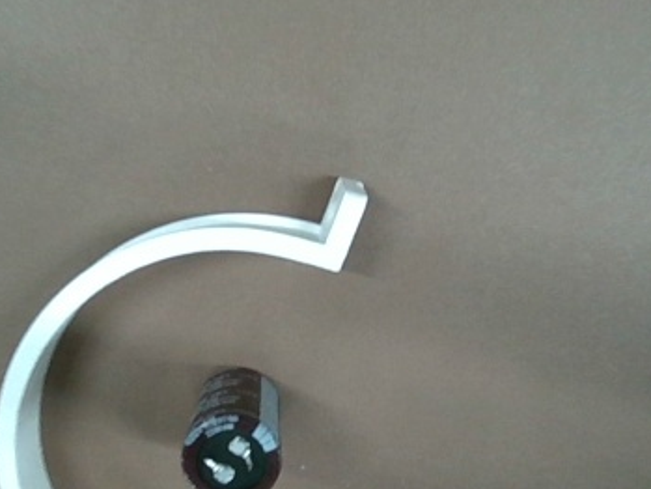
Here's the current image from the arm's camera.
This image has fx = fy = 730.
1. Looking at this photo, what's the depth of the white C-shaped bracket @ (19, 428)?
The camera is 228 millimeters from the white C-shaped bracket @ (19, 428).
2. Need depth of the point at (71, 49) from the camera.
Maybe 233 millimeters.
3. Estimate the distance that separates the point at (510, 120) and the white C-shaped bracket @ (19, 428).
Somewhere around 190 millimeters.
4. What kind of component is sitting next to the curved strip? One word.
Capacitor
5. Please tell me the depth of the point at (601, 353) as seen from the camera.
I'd estimate 261 millimeters.
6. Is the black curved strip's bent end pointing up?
The strip is white, but yes, its bent end points up.
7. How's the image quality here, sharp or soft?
It's a bit soft and grainy, with fairly dim lighting.
